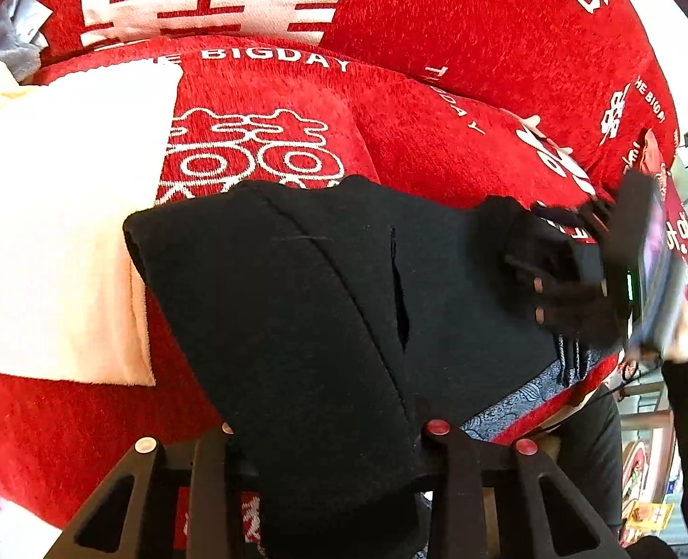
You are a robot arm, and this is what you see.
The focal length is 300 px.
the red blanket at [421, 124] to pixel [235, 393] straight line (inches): 14.5
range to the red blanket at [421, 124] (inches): 13.0
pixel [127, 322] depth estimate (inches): 5.2
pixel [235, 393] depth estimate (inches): 2.6
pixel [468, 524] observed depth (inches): 1.6
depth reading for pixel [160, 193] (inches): 6.4
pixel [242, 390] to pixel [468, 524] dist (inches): 2.4
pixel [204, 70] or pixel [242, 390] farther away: pixel [204, 70]
